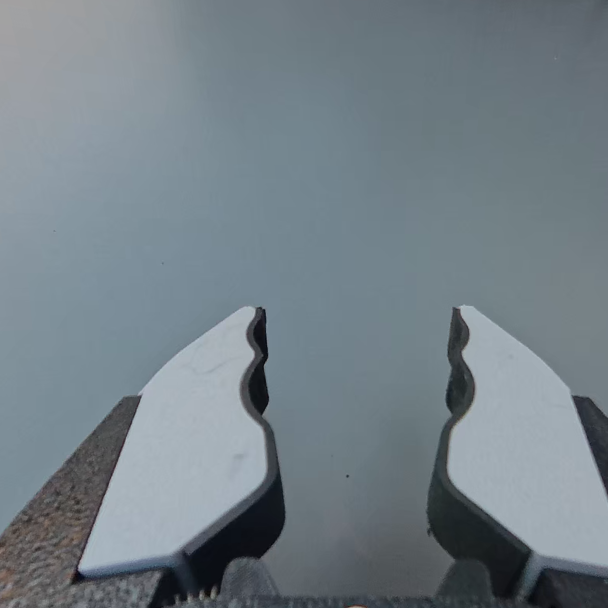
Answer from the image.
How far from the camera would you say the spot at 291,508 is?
14.8cm.
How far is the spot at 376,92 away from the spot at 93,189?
17.8cm.
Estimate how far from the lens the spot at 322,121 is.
26.8cm.
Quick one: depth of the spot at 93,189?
23.5cm.
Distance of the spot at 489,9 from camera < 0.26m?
No.
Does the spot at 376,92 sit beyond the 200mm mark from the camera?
Yes.
